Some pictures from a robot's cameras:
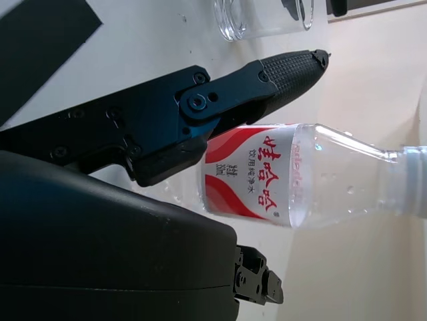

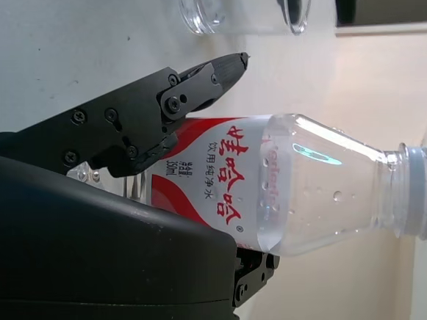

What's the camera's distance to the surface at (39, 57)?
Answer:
Roughly 5.4 in.
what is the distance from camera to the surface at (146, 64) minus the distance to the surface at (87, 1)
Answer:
The surface at (146, 64) is 1.7 in farther back.
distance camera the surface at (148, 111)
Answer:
It's roughly 3.5 in from the lens.
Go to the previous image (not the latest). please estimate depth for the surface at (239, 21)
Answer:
About 10.2 in.
